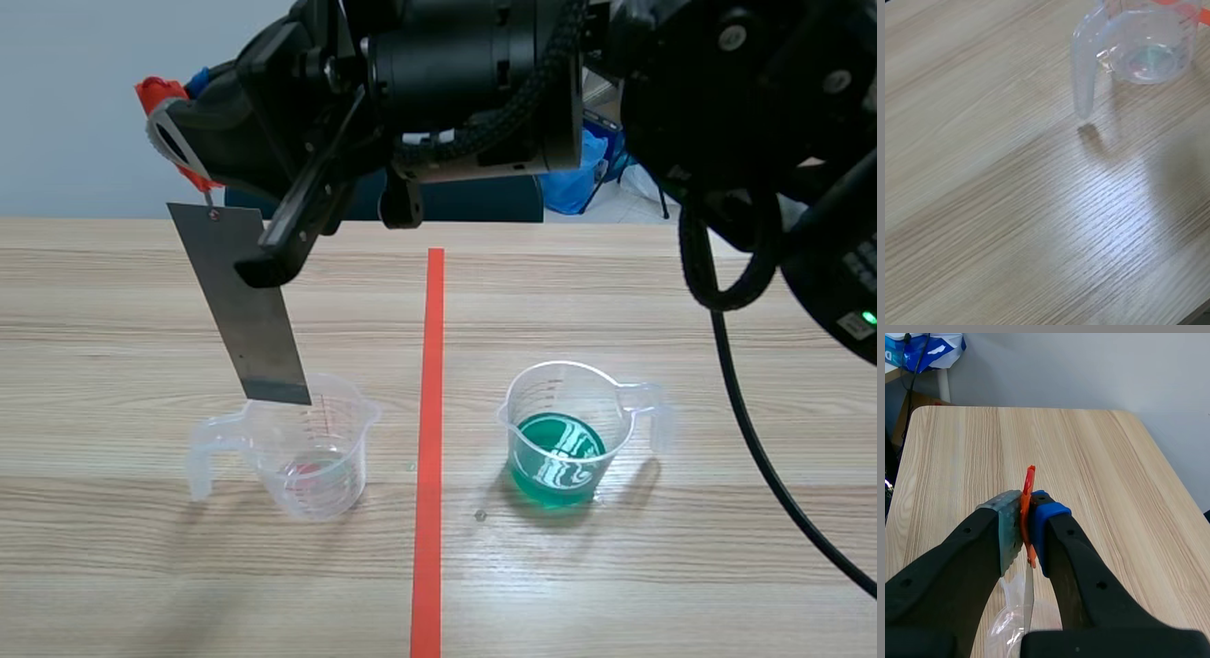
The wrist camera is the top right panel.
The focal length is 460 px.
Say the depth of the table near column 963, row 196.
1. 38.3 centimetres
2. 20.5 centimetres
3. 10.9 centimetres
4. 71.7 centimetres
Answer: 1.
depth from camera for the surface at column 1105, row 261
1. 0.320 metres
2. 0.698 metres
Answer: 1.
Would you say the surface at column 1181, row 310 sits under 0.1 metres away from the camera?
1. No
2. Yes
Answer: 1.
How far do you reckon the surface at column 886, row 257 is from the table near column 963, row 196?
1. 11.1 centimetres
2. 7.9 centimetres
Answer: 2.
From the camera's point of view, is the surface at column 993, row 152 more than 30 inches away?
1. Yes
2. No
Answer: 2.
